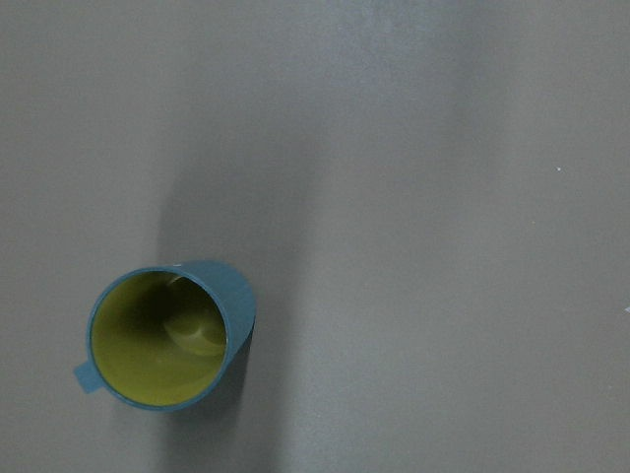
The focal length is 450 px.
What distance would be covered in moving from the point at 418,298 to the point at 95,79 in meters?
0.300

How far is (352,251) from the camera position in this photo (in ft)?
1.134

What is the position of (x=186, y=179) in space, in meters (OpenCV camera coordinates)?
(-0.100, -0.043, 0.351)

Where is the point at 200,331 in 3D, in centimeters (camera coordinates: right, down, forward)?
(-9.0, 7.5, 35.2)

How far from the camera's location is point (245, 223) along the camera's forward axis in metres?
0.350

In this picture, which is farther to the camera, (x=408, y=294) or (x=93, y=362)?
(x=408, y=294)

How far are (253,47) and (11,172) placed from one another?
8.45 inches

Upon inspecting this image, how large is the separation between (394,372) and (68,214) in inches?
11.06

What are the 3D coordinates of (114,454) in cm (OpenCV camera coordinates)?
(-15.9, 17.3, 35.8)

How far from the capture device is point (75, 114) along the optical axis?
0.355 metres

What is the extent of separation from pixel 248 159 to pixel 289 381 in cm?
17.4

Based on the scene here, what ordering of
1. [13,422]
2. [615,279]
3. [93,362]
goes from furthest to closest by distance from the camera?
[13,422]
[615,279]
[93,362]

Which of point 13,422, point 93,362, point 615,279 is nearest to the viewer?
point 93,362

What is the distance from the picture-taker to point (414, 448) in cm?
34.6

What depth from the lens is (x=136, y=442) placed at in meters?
0.357

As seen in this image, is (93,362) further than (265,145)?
No

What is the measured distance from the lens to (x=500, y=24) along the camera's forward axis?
13.25 inches

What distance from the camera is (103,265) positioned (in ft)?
1.168

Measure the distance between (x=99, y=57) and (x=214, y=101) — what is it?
0.097 m

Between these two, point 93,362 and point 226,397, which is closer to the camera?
point 93,362

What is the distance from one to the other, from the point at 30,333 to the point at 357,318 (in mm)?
259

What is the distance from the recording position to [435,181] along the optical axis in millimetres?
341

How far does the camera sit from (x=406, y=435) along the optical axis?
1.135ft
